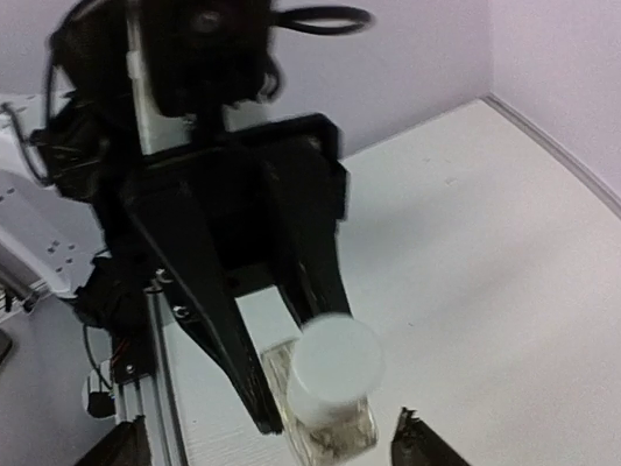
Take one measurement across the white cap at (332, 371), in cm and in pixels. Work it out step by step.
Real span ≈ 2.0 cm
Edge pixels: (290, 371), (382, 371)
Apparent span = 382 - 290 = 92 px
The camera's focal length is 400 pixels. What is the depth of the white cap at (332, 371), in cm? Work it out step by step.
Distance from the camera = focal length × real span / apparent span = 400 × 2.0 / 92 = 8.7 cm
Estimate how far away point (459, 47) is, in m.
0.63
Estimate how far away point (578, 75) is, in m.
0.46
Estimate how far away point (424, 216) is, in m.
0.57
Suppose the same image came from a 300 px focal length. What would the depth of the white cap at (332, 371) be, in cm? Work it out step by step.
Distance from the camera = focal length × real span / apparent span = 300 × 2.0 / 92 = 6.5 cm
